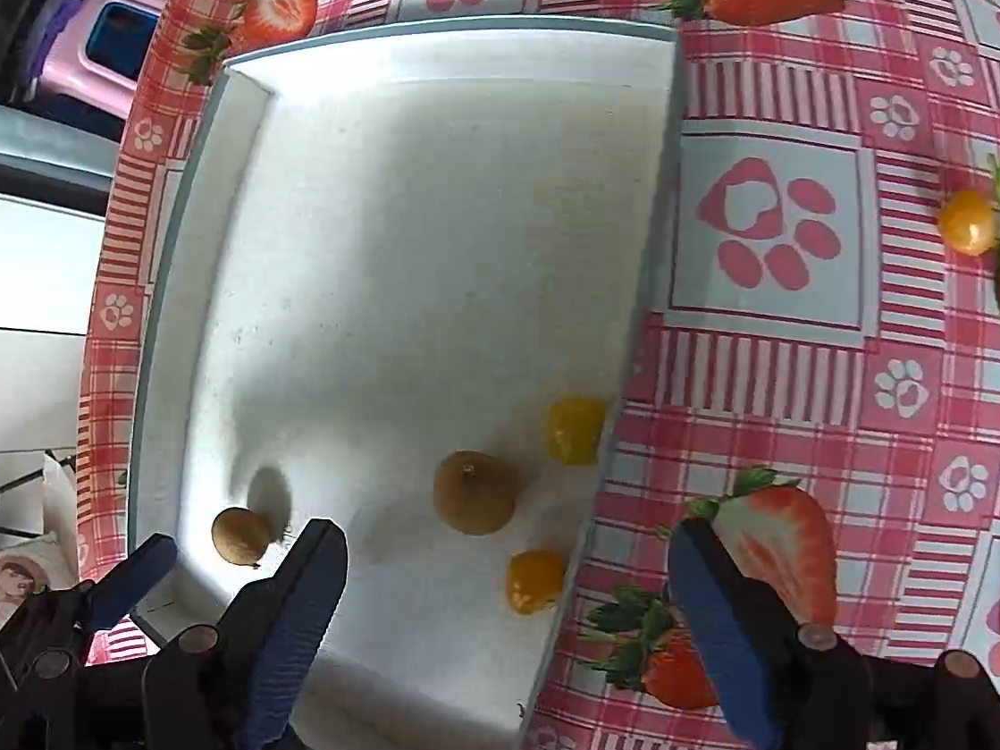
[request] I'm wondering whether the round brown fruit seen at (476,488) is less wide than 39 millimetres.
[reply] yes
